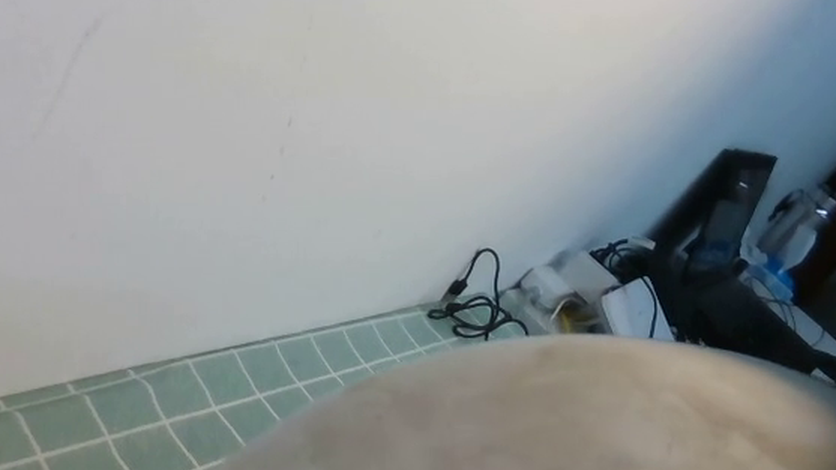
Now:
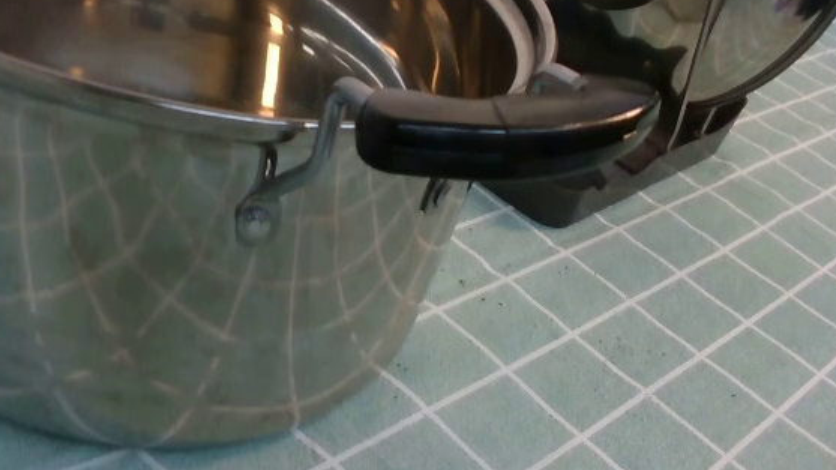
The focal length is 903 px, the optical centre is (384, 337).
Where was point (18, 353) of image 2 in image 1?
out of view
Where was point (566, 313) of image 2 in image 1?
out of view
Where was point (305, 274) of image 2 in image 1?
out of view
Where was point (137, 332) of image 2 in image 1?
out of view
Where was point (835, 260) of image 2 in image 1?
out of view
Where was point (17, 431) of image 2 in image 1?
out of view
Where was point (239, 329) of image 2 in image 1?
out of view
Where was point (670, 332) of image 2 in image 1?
out of view
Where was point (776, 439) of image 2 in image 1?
out of view
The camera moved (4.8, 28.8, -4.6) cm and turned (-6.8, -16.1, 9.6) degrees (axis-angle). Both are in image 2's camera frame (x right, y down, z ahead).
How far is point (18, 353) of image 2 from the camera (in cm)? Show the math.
Same point in image 1: out of view, so can't triangulate
Estimated depth: about 27.1 cm
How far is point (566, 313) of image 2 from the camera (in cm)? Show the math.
Same point in image 1: out of view, so can't triangulate
Estimated depth: about 44.3 cm
